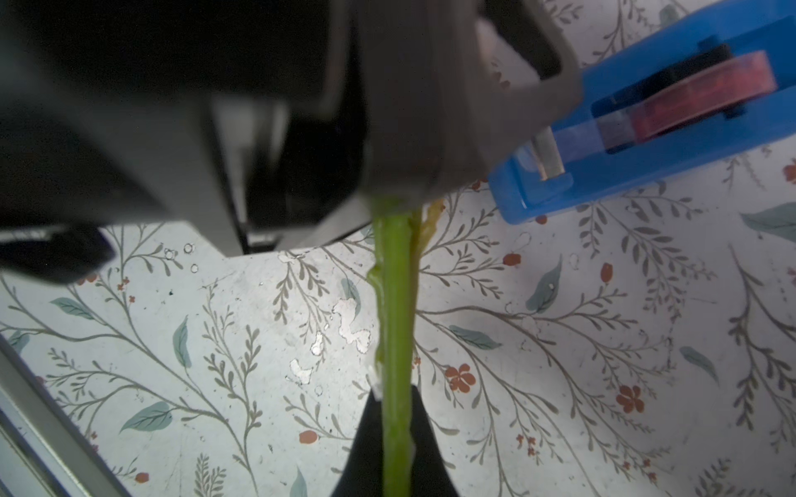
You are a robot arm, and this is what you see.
If your eyes travel down the frame, which of the dispenser at column 646, row 171 or the red tape roll at column 707, row 92 is the final one they meet?
=> The dispenser.
Seen from the wrist camera, if the red tape roll at column 707, row 92 were carried over to a box held by the gripper, which way would the red tape roll at column 707, row 92 move, right or left?
=> Left.
To place a caption next to the red tape roll at column 707, row 92 outside the gap between the red tape roll at column 707, row 92 and the gripper, should it sit to the left or right of the red tape roll at column 707, row 92?
=> Right.
On a round trip from its current spot to the dispenser at column 646, row 171 and back, does the gripper's outbound leg head left in the camera view?
=> No.
